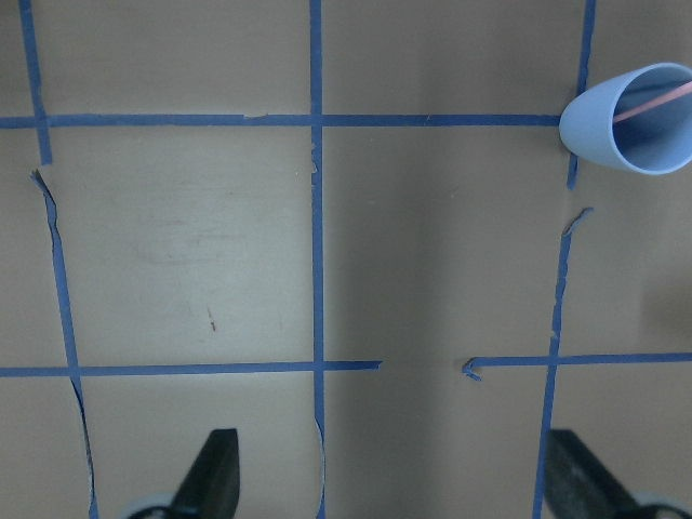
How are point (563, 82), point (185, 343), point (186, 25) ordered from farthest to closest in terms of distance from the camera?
point (185, 343) → point (563, 82) → point (186, 25)

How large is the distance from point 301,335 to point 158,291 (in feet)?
0.47

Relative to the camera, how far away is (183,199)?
0.46 meters

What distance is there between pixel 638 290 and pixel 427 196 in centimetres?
23.6

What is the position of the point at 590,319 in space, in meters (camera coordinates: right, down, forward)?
(0.244, 0.058, 0.505)

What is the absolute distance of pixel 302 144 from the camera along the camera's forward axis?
450 mm

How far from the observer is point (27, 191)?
0.45 metres

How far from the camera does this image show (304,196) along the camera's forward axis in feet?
1.51

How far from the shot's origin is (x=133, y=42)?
42.3cm

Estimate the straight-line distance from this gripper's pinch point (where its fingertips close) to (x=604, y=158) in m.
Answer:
0.32

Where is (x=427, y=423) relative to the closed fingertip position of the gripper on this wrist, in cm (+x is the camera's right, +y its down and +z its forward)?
(7.0, 11.1, 36.3)

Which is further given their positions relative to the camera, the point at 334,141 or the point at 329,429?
the point at 329,429

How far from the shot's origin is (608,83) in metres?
0.38

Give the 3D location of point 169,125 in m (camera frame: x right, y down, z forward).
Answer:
(-0.158, -0.119, 0.440)

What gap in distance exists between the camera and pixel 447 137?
45.5 centimetres

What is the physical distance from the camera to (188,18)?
0.42 metres

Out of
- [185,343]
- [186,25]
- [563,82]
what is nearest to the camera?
[186,25]

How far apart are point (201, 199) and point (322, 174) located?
11.3 centimetres

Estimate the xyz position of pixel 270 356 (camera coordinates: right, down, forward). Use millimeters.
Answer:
(-77, 94, 497)

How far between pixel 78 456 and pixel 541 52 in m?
0.59

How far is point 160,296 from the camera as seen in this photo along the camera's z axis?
47.7 cm

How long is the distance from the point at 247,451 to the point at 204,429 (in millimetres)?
49

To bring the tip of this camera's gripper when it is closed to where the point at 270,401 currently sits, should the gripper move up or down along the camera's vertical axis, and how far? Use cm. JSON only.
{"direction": "down", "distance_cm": 8.5}

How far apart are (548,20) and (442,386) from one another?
35.6 cm

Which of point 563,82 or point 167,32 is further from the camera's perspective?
point 563,82

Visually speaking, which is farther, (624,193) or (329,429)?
(329,429)

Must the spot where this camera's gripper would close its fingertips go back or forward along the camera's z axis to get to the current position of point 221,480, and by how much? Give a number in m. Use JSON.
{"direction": "back", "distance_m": 0.034}
